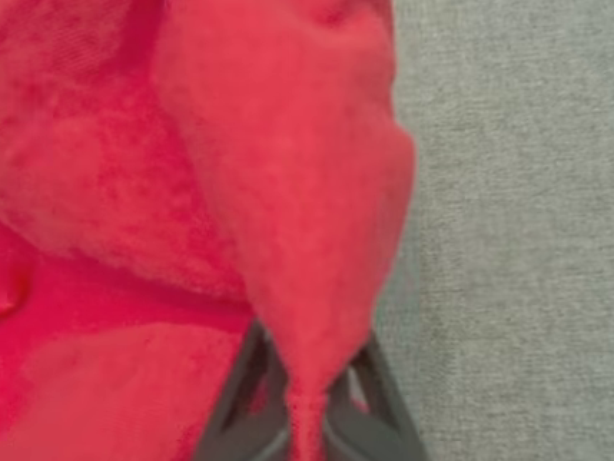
In terms of distance to the camera, between pixel (515,448) and the red cloth @ (110,228) the larger belongs to pixel (515,448).
Pixel (503,211) sits deeper in the scene than pixel (6,321), by 4 centimeters.
Along the camera's viewing axis, pixel (475,368) is 17 centimeters out.
The distance separating pixel (465,394) and the red cloth @ (110,228) is roughly 9 centimeters.
Of the pair pixel (465,394) and pixel (47,178), the one farther out is pixel (465,394).
